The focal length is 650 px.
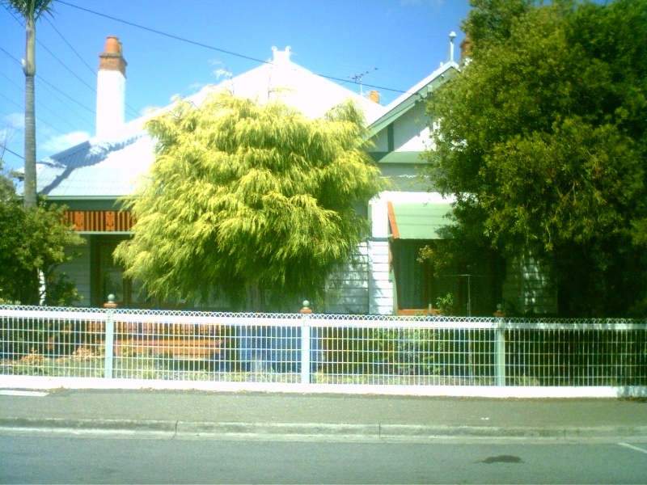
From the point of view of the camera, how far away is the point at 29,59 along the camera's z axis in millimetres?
12977

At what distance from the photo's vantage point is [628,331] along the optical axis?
9.23 metres

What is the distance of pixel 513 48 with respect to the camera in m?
9.04

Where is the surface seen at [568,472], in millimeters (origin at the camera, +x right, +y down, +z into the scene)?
(2314, 2176, 6129)

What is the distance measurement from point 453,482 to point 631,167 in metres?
4.51

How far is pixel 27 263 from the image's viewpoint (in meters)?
11.4

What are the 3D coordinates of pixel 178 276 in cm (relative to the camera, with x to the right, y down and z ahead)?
(-234, 54, 1045)

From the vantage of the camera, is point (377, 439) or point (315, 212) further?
point (315, 212)

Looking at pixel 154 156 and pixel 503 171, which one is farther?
pixel 154 156

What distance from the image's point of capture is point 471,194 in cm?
1004

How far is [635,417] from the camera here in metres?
8.16

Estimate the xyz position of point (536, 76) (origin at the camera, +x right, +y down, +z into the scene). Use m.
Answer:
(2.76, -2.15, 8.39)

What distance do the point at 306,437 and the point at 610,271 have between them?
5.09 meters

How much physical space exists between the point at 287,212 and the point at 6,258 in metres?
5.24

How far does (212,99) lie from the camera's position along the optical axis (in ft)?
35.4

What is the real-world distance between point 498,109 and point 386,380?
4.06m

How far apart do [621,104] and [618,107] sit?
0.17 feet

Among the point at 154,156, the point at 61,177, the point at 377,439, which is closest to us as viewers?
the point at 377,439

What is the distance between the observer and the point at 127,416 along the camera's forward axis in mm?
7676

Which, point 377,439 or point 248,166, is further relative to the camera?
point 248,166

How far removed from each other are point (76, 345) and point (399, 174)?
7220 millimetres

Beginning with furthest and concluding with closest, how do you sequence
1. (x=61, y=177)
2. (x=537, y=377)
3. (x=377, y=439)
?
1. (x=61, y=177)
2. (x=537, y=377)
3. (x=377, y=439)

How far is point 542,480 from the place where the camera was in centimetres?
587
